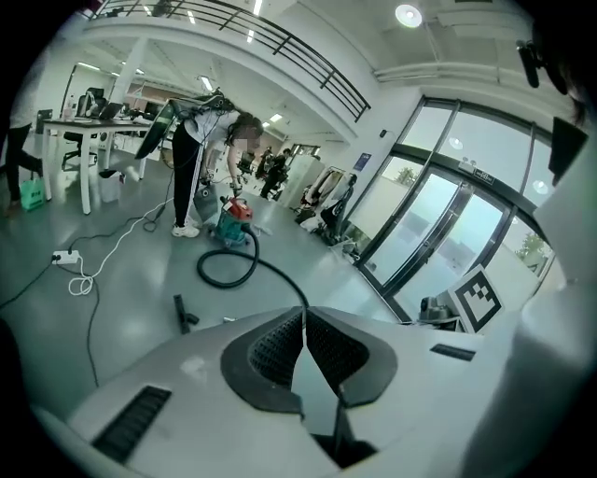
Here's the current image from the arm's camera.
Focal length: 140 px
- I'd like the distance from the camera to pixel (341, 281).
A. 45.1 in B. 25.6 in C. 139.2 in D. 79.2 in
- D.
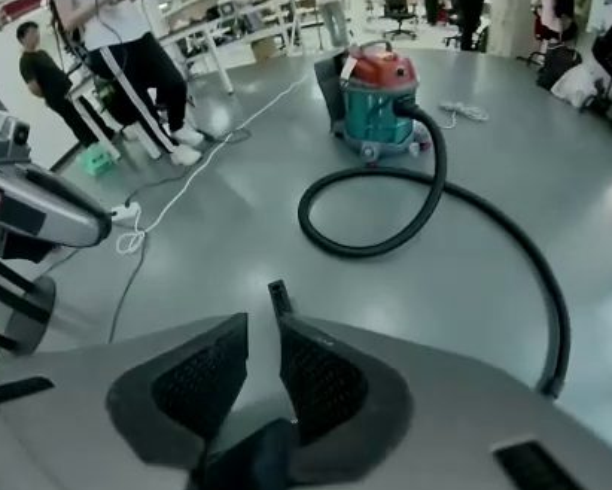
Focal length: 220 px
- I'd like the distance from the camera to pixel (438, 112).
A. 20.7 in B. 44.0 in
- B.
